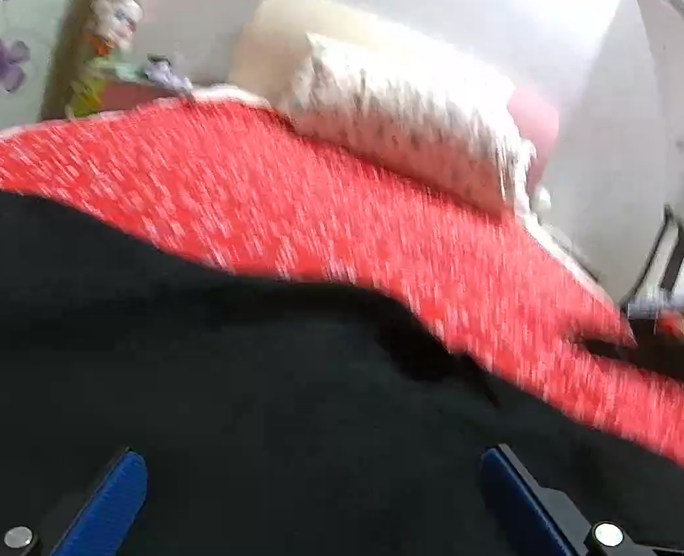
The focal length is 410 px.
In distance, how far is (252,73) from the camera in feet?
5.145

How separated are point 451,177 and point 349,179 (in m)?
0.422

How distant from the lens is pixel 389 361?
0.750ft

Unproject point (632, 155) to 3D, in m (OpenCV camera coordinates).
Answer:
(1.662, -0.766, 1.812)

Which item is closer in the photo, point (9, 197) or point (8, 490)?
point (8, 490)

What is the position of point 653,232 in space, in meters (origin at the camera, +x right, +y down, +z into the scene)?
(1.944, -0.367, 1.972)

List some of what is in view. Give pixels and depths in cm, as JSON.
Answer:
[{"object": "white pillow", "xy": [408, 111], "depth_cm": 106.4}, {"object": "red flowered bed", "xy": [382, 237], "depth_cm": 55.6}, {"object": "black pants", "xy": [157, 382], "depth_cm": 15.3}]

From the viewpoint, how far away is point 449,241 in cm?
69.6

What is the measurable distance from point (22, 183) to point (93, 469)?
0.340 meters

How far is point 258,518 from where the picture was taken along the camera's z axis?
118 mm

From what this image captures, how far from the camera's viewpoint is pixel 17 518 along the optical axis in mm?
76

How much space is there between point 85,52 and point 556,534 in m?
2.120

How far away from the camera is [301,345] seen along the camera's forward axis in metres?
0.208

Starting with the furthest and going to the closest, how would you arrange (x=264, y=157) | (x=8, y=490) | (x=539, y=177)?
(x=539, y=177) → (x=264, y=157) → (x=8, y=490)

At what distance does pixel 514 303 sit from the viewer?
0.549 meters

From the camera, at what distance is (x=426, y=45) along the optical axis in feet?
5.160

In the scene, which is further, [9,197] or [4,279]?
[9,197]

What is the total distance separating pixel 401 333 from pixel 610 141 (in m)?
2.266
